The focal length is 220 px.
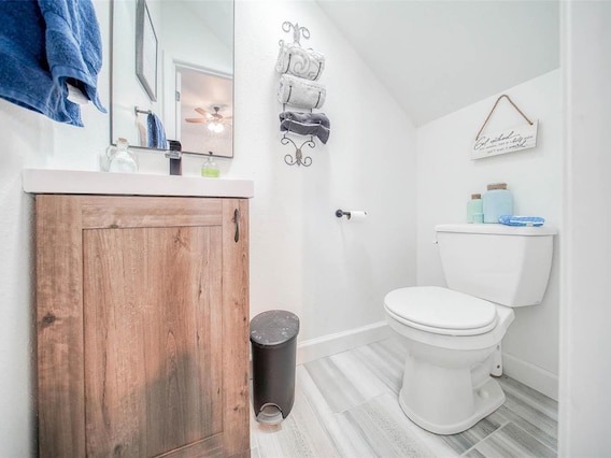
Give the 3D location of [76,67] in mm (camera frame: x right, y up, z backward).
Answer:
(-475, 335, -431)

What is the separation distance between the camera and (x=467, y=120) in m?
1.34

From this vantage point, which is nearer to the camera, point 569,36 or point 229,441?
point 569,36

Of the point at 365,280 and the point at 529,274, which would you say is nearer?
the point at 529,274

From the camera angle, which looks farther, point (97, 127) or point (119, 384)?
point (97, 127)

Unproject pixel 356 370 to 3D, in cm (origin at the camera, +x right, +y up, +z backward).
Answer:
(27, -76, -120)

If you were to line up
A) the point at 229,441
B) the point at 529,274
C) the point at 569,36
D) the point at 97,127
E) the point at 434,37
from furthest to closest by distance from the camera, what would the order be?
1. the point at 434,37
2. the point at 529,274
3. the point at 97,127
4. the point at 229,441
5. the point at 569,36

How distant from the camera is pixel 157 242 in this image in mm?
558

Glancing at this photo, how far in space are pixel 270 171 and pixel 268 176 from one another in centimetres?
3

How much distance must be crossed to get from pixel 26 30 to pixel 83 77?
0.09m

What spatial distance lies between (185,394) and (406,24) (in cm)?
185

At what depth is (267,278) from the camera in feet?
3.84

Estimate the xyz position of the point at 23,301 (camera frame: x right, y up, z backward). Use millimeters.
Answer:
(-649, -166, -471)

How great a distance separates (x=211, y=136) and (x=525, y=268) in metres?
1.49

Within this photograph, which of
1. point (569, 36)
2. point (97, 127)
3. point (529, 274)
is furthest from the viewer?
point (529, 274)

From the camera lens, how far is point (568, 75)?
0.47m

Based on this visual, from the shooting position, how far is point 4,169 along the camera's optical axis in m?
0.43

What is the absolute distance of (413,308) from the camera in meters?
0.90

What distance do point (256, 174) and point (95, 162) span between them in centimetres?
64

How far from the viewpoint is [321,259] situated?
1.31 metres

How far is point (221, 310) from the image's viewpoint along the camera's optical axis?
2.07 ft

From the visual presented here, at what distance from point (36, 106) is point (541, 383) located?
79.6 inches

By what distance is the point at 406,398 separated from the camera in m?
0.96
